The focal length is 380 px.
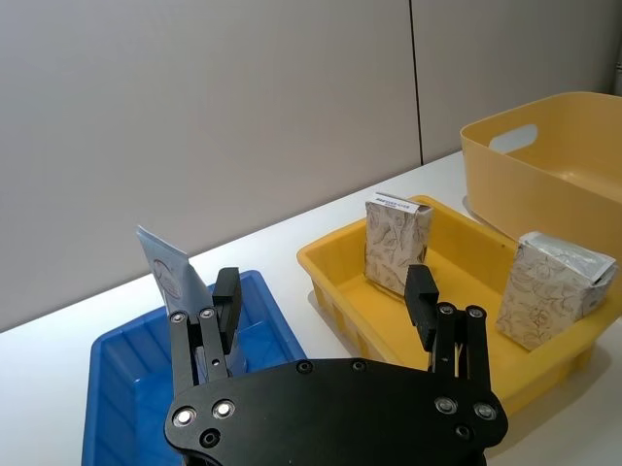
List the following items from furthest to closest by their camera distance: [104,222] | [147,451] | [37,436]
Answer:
[104,222] > [37,436] > [147,451]

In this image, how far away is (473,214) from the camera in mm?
562

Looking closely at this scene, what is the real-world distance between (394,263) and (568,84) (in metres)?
0.671

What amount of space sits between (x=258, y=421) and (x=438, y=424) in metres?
0.050

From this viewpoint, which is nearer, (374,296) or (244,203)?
(374,296)

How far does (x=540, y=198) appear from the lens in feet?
1.286

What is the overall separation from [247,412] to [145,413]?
0.328 m

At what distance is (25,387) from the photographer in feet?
1.407

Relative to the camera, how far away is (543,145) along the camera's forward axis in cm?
56.0

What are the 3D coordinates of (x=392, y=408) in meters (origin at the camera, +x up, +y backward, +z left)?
(-0.050, -0.110, -0.024)

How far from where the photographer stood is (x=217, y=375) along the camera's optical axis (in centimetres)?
13.1

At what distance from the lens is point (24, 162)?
431 millimetres

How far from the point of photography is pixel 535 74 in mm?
730

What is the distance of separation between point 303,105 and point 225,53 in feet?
0.432

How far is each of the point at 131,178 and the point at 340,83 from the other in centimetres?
32.5

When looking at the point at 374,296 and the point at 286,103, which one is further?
the point at 286,103

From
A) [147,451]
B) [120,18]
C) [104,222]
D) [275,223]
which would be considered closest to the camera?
[147,451]

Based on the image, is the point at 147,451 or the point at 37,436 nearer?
the point at 147,451

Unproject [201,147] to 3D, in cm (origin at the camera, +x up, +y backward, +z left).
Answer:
(11.9, -51.8, 14.7)

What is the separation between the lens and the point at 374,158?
2.180 ft

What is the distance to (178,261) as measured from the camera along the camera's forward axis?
284mm

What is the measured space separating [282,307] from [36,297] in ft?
1.097

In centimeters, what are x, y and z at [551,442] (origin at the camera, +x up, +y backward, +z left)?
(-16.2, -29.5, -18.8)
